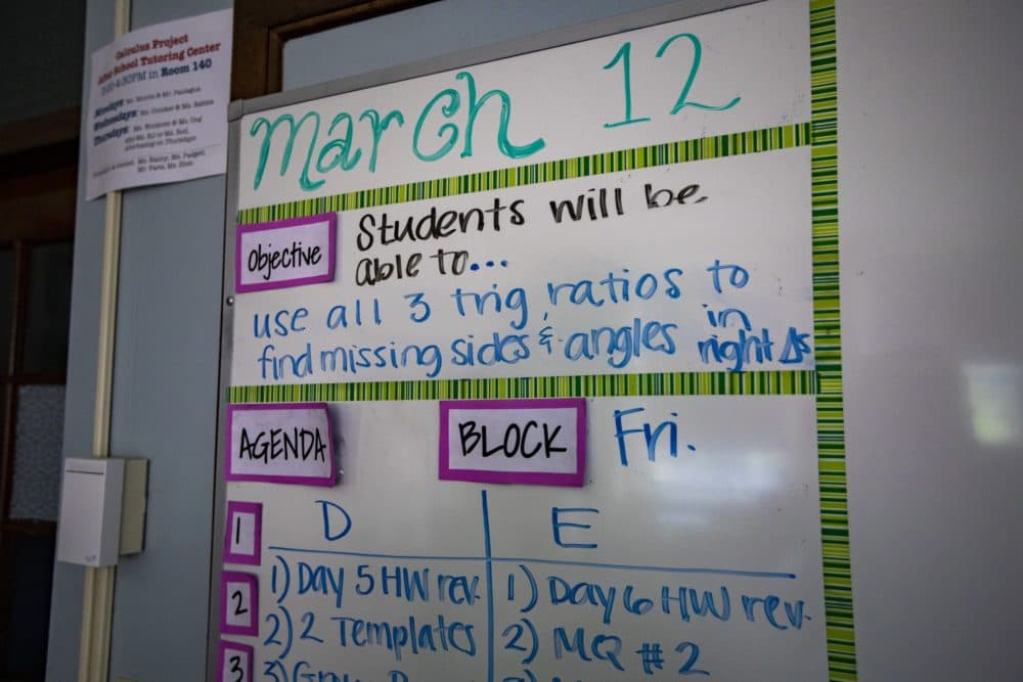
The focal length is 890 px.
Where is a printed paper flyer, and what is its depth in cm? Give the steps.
Pixel: (160, 105)
Opposite edges: (94, 197), (219, 11)
Apparent span = sqrt((219 - 94)^2 + (197 - 11)^2) = 224 px
Physical span: about 33.4 cm
Distance = focal length * physical span / apparent span = 890 * 33.4 / 224 = 132.7 cm
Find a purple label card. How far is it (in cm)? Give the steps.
Pixel: (515, 441)
Opposite edges: (440, 440), (585, 442)
Apparent span = sqrt((585 - 440)^2 + (442 - 440)^2) = 145 px
Physical span: about 16.7 cm
Distance = focal length * physical span / apparent span = 890 * 16.7 / 145 = 102.5 cm
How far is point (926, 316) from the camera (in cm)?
89.5
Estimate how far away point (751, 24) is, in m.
0.974
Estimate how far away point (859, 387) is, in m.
0.910
